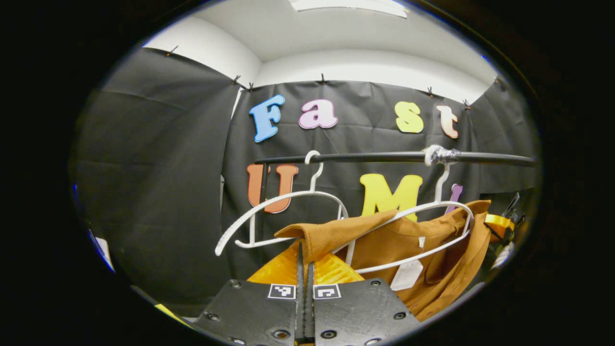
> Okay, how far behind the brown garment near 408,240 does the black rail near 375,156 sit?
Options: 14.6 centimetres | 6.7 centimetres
6.7 centimetres
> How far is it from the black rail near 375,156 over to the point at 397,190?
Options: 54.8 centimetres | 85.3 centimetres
54.8 centimetres
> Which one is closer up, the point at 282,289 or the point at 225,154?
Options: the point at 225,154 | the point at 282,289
the point at 282,289
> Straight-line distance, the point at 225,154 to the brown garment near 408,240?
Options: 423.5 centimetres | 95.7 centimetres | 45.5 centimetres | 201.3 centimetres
95.7 centimetres
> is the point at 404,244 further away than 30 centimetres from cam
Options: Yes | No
No
